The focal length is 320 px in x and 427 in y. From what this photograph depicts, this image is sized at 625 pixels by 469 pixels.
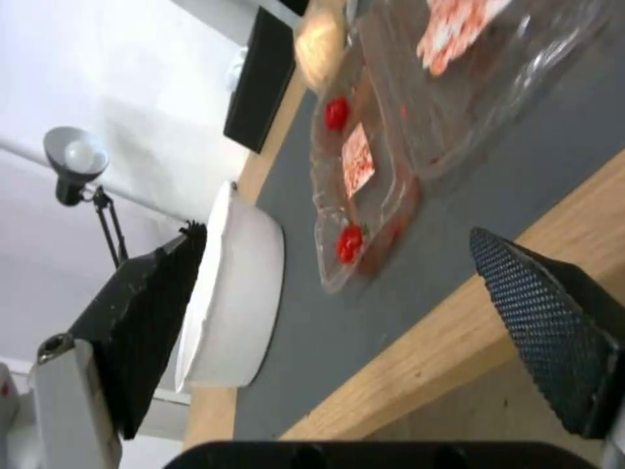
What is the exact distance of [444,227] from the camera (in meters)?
0.202

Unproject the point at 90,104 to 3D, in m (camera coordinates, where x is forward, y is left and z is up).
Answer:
(0.841, 0.591, 0.252)

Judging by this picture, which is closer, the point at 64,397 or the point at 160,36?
the point at 64,397

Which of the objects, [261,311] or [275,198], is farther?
[275,198]

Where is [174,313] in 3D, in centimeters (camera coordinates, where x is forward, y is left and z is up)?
(10.0, 4.4, -2.0)

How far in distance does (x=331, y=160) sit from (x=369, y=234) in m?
0.110

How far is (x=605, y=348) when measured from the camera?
6.7 cm

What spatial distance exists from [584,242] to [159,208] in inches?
44.26

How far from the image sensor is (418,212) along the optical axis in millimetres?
225

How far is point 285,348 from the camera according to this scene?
0.375m

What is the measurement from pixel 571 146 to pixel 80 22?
0.929m

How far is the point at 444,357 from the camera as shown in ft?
0.594

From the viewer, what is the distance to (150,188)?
1014 millimetres

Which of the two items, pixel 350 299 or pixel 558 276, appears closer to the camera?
pixel 558 276

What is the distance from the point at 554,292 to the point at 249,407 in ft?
1.407

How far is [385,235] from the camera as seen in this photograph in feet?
0.784

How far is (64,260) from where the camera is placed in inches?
44.08
